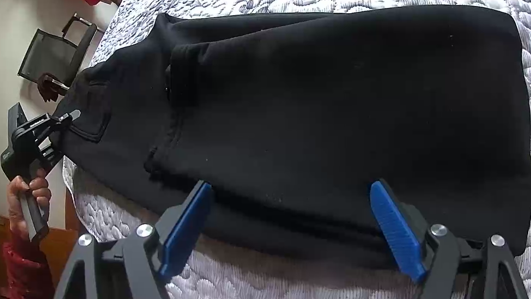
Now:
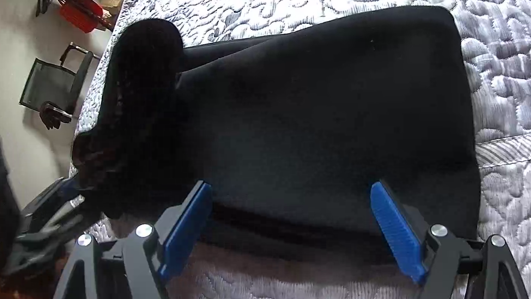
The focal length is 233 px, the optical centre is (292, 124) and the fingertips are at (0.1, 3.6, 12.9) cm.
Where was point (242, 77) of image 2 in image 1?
[284, 54]
